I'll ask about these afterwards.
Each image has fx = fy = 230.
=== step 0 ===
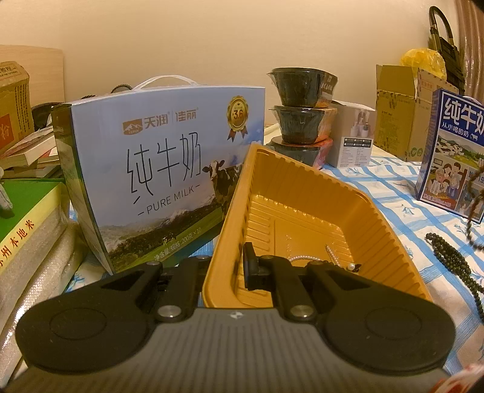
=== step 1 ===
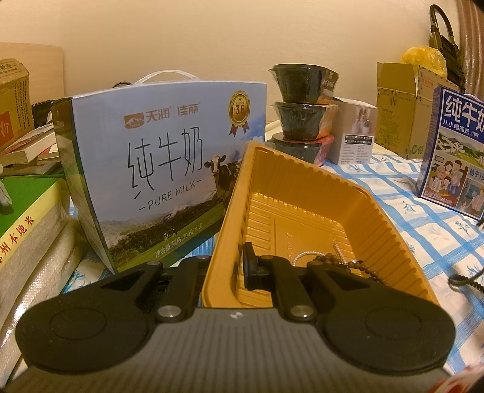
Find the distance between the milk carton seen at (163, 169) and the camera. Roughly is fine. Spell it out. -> Twenty-one centimetres
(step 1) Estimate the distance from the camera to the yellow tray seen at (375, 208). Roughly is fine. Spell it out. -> Twenty-eight centimetres
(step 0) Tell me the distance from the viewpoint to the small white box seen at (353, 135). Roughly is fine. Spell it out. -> Fifty-six centimetres
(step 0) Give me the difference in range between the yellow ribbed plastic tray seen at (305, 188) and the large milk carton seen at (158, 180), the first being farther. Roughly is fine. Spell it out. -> Twelve centimetres
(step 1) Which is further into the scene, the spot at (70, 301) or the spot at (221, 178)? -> The spot at (221, 178)
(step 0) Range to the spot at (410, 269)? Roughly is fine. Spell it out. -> Seventeen centimetres
